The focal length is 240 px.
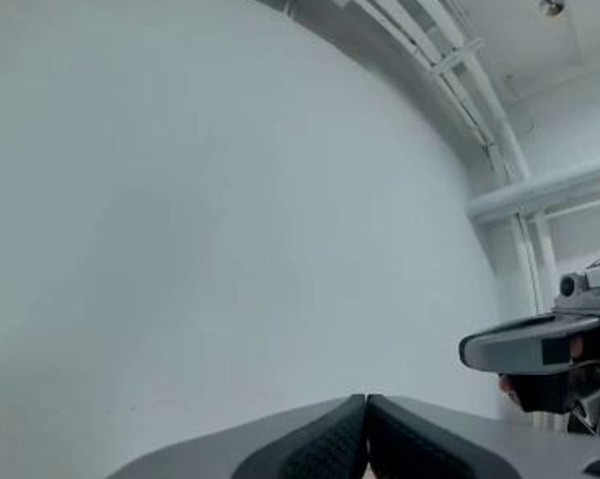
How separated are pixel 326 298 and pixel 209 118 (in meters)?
0.62

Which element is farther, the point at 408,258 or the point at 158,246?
the point at 408,258

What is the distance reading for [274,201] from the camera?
71.3cm

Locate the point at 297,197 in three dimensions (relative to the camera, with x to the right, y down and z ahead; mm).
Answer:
(-9, -127, 761)

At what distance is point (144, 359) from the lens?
0.42 metres

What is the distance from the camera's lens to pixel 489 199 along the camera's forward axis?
1.50 metres

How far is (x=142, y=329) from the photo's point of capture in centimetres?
44.0

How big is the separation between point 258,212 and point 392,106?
1.20 m

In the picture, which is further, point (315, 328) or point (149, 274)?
point (315, 328)

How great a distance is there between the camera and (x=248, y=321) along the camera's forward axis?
557 millimetres

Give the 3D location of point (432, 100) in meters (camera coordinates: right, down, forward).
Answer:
(1.121, -1.312, 1.899)

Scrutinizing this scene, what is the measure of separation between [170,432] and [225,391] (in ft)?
0.45

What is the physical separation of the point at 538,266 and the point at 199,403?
214.7 centimetres

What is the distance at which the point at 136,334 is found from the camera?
43.0 cm

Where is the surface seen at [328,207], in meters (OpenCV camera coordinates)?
(0.092, -0.106, 0.817)

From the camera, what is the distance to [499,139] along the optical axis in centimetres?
162.8

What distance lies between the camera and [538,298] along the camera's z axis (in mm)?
1195

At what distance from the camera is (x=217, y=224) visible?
0.60 meters

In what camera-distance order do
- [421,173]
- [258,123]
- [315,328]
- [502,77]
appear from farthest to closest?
[502,77], [421,173], [258,123], [315,328]

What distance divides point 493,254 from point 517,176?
691 mm

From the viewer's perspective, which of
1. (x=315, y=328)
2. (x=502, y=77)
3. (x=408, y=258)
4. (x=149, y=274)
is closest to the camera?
(x=149, y=274)

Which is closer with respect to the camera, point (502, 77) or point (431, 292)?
point (431, 292)

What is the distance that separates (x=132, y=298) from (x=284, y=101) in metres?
0.78
